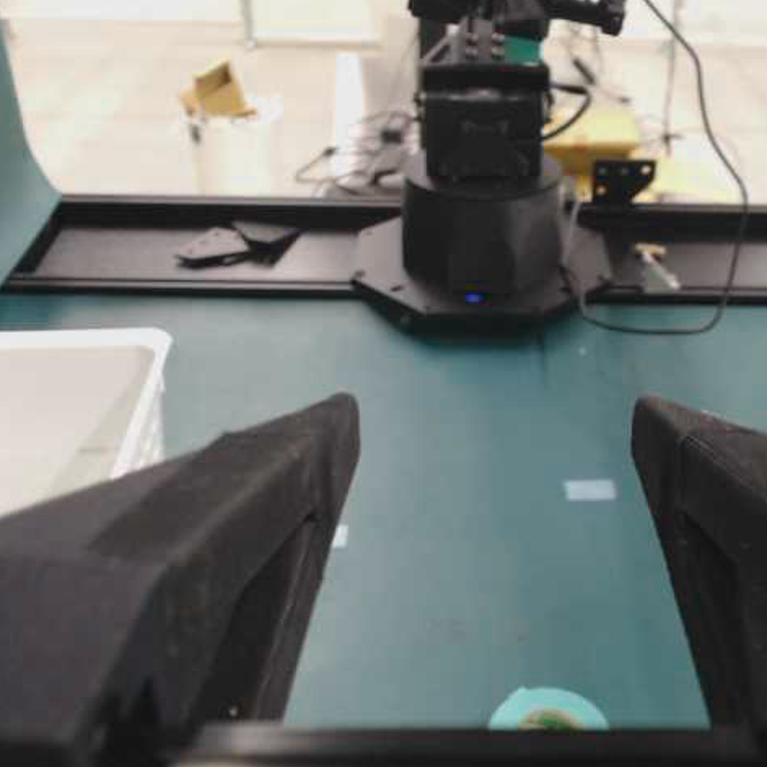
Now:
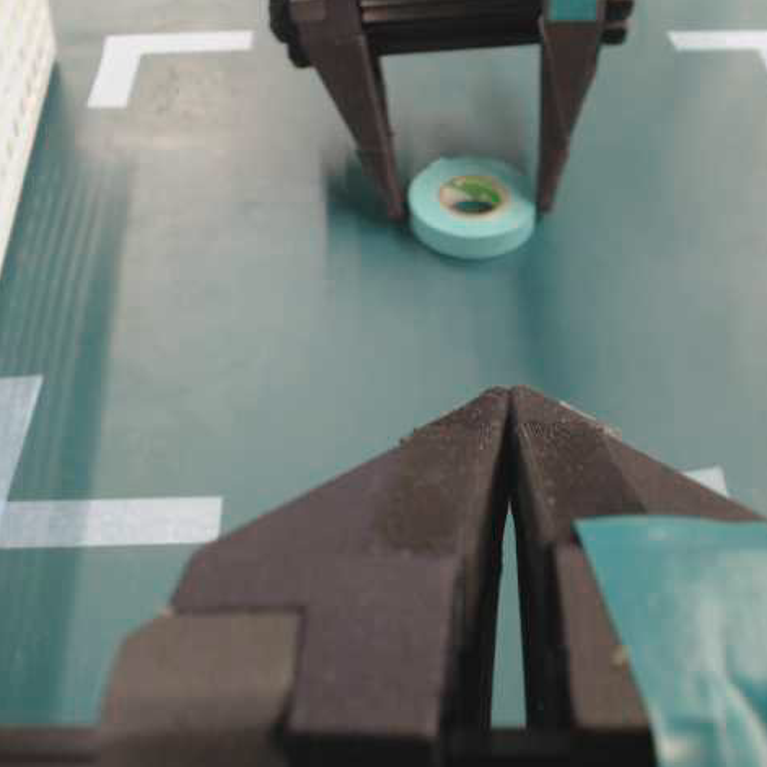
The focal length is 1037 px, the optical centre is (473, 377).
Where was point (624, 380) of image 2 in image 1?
out of view
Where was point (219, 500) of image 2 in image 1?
out of view
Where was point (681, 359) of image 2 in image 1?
out of view
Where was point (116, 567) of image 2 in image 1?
out of view
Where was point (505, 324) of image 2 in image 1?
out of view
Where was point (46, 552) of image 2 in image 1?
out of view
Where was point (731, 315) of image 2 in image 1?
out of view
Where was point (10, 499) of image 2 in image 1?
out of view
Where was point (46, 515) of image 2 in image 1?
out of view
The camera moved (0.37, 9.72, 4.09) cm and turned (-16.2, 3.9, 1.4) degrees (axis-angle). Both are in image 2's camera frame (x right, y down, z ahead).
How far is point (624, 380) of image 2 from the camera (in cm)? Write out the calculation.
In image 1: out of view, so can't triangulate
Estimated depth: about 37.5 cm
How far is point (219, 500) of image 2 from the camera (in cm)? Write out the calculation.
In image 1: out of view, so can't triangulate
Estimated depth: about 33.2 cm
